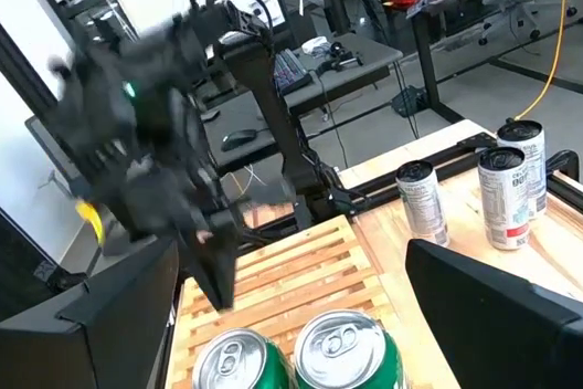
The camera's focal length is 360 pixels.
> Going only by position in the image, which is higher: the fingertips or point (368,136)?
Point (368,136)
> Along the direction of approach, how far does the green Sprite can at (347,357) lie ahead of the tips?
5.6 centimetres
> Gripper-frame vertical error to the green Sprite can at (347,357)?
Down 10.1 centimetres
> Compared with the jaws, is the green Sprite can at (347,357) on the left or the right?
Right
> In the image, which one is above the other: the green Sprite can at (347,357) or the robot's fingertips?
The robot's fingertips
